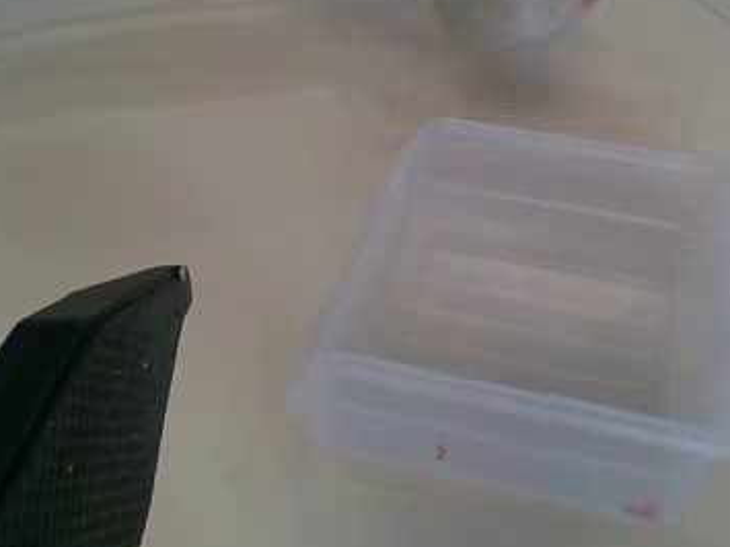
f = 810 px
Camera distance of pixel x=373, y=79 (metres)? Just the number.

0.35

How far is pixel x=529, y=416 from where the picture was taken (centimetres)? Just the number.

19

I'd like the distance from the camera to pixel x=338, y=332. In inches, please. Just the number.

9

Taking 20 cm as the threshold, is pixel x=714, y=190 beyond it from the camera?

Yes

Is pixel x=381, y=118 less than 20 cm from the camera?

No

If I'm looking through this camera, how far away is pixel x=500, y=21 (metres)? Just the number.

0.23

